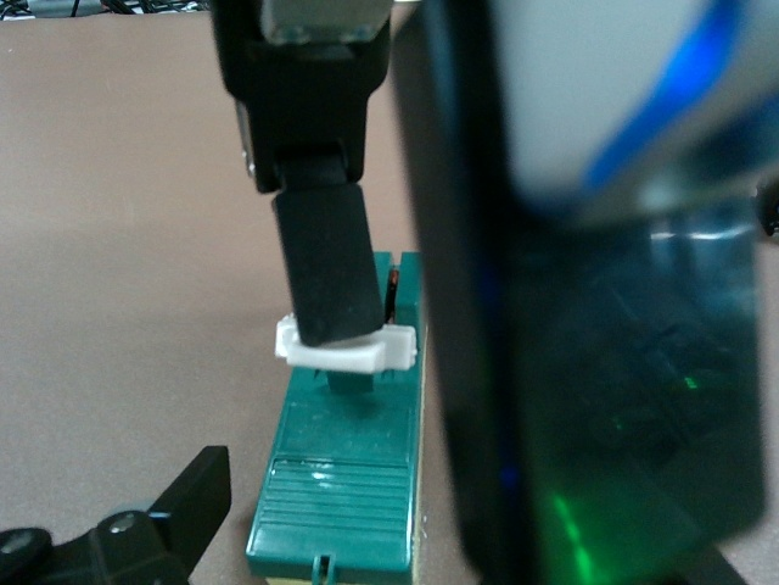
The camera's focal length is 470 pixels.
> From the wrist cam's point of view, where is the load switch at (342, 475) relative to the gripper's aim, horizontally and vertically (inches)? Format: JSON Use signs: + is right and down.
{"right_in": -0.1, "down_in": -0.7}
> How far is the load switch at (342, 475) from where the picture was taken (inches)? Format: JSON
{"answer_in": 5.0}
